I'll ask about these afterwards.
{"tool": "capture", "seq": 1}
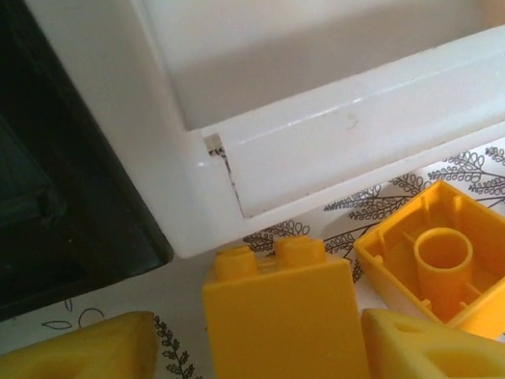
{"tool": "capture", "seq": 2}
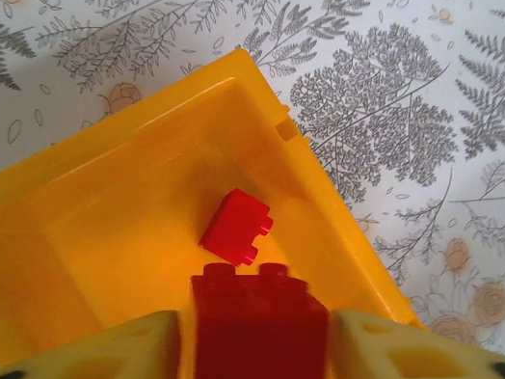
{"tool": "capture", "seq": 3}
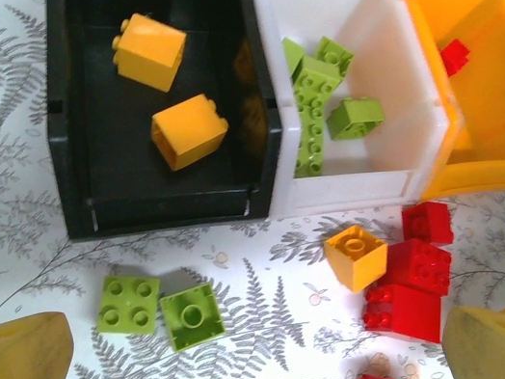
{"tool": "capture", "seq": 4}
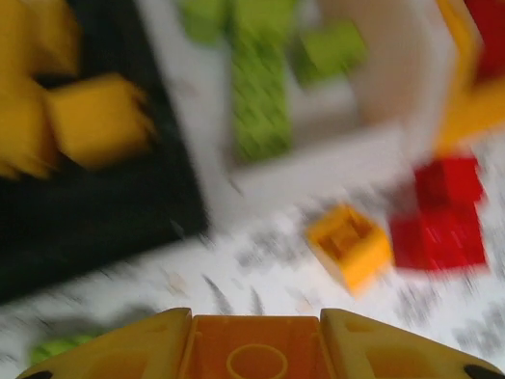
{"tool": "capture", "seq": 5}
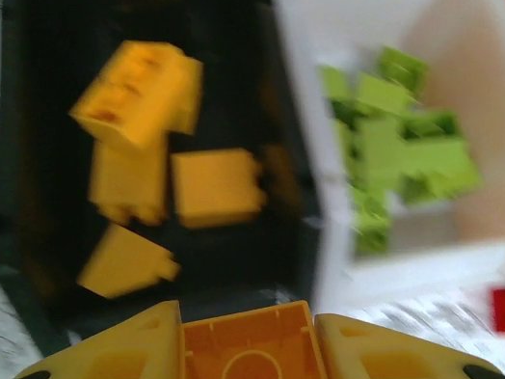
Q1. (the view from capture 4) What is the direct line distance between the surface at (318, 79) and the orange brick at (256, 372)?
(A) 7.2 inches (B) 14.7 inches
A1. A

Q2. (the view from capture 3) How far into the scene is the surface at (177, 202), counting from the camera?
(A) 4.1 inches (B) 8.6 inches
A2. B

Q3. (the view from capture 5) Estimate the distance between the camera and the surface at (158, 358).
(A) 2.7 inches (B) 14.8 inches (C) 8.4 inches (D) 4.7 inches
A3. A

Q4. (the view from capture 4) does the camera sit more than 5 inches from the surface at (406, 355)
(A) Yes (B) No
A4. B

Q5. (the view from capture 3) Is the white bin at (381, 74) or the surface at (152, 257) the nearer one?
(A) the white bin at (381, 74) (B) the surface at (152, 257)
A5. B

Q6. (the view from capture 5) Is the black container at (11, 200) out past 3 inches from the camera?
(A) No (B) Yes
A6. B

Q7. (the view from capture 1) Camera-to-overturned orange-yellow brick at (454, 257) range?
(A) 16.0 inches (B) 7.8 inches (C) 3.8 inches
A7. C

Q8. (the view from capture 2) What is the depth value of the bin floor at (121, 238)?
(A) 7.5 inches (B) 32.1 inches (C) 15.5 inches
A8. A

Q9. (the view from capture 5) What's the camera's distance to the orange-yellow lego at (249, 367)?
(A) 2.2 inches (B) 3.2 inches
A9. B

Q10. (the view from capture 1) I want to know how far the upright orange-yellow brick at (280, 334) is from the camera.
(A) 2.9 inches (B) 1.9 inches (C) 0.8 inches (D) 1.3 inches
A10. A

